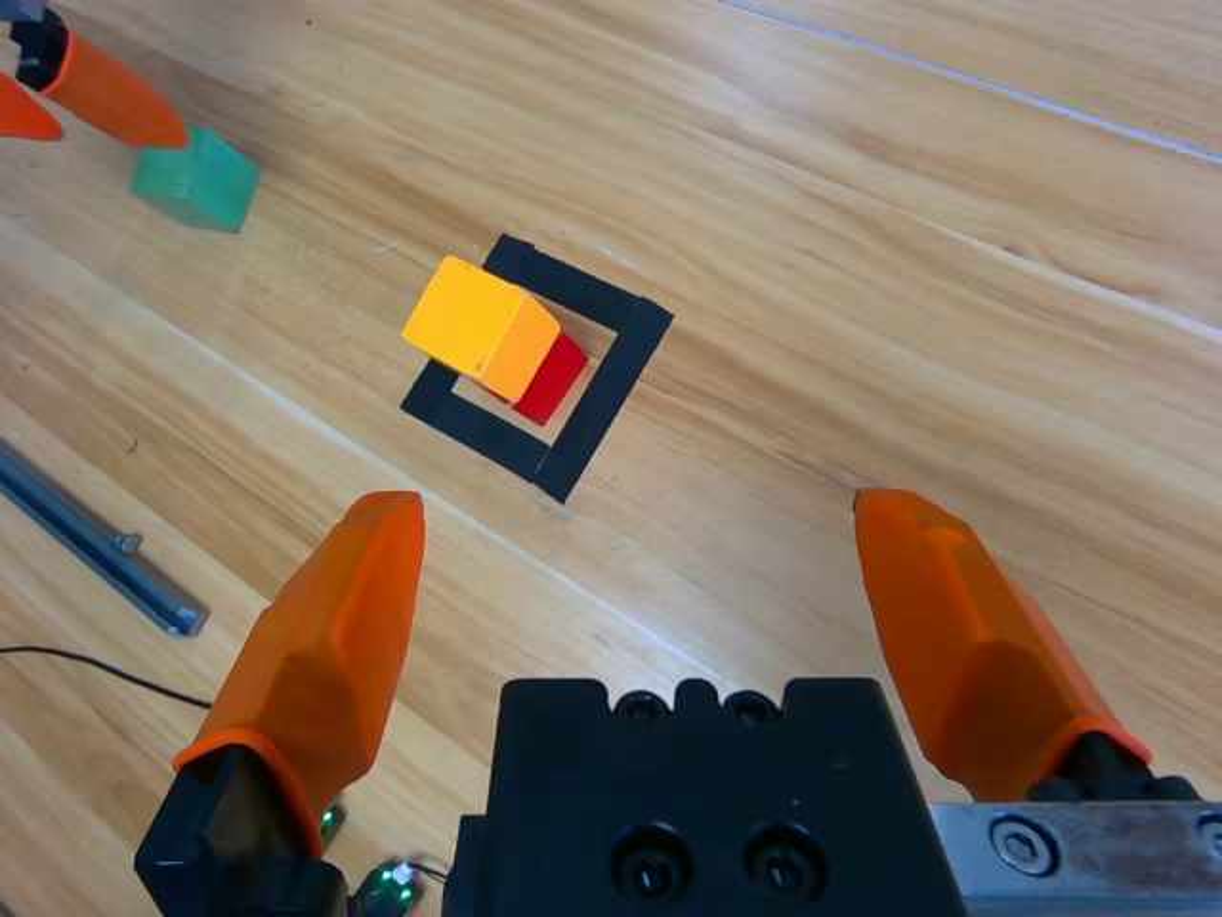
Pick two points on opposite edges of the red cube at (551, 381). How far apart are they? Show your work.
Actual size ≈ 3.9 cm
Edges: (529, 417), (576, 343)
Size in the image = √((576 - 529)² + (417 - 343)²) = 88 px
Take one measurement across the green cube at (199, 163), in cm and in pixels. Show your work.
Actual size ≈ 5.3 cm
Edges: (180, 220), (212, 130)
Size in the image = √((212 - 180)² + (220 - 130)²) = 96 px
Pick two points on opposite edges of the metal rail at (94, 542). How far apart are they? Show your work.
Actual size ≈ 2.4 cm
Edges: (81, 558), (111, 523)
Size in the image = √((111 - 81)² + (558 - 523)²) = 46 px
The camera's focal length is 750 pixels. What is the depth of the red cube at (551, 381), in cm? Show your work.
Depth = focal length × actual size / size in the image = 750 × 3.9 / 88 = 33.2 cm
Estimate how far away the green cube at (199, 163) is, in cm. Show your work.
Depth = focal length × actual size / size in the image = 750 × 5.3 / 96 = 41.4 cm
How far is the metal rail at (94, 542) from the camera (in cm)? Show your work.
Depth = focal length × actual size / size in the image = 750 × 2.4 / 46 = 39.1 cm
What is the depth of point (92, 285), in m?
0.444
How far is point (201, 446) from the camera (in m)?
0.404
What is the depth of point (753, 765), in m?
0.077
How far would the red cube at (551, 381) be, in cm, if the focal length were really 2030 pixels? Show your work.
Depth = focal length × actual size / size in the image = 2030 × 3.9 / 88 = 90.0 cm
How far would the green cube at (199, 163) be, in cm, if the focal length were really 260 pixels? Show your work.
Depth = focal length × actual size / size in the image = 260 × 5.3 / 96 = 14.4 cm
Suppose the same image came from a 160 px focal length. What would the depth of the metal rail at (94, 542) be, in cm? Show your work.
Depth = focal length × actual size / size in the image = 160 × 2.4 / 46 = 8.3 cm
